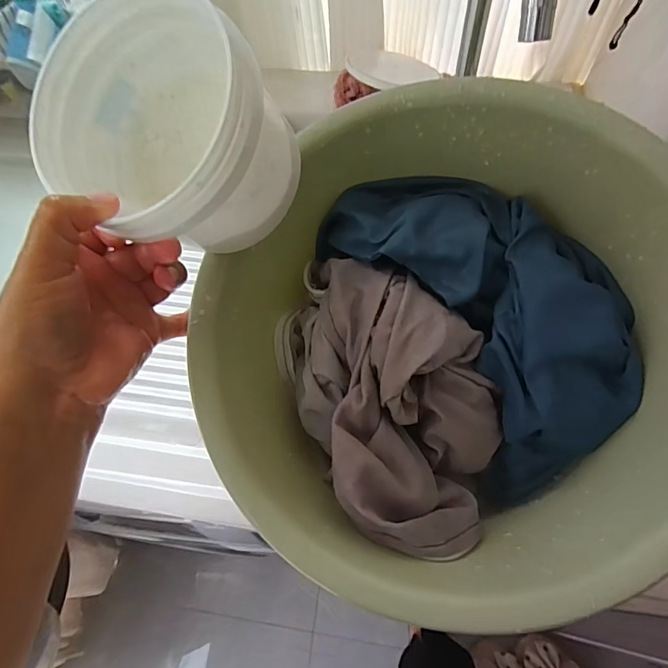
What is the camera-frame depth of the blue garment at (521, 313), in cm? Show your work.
Edges: (365, 181), (569, 469)
Actual size across the view ≈ 28.6 cm
Apparent size = √((569 - 365)² + (469 - 181)²) = 353 px
Focal length ≈ 450 px
Depth = focal length · actual size / apparent size = 450 · 28.6 / 353 = 36.5 cm
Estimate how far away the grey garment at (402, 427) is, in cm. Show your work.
Edges: (364, 263), (421, 558)
Actual size across the view ≈ 22.2 cm
Apparent size = √((421 - 364)² + (558 - 263)²) = 300 px
Depth = focal length · actual size / apparent size = 450 · 22.2 / 300 = 33.3 cm
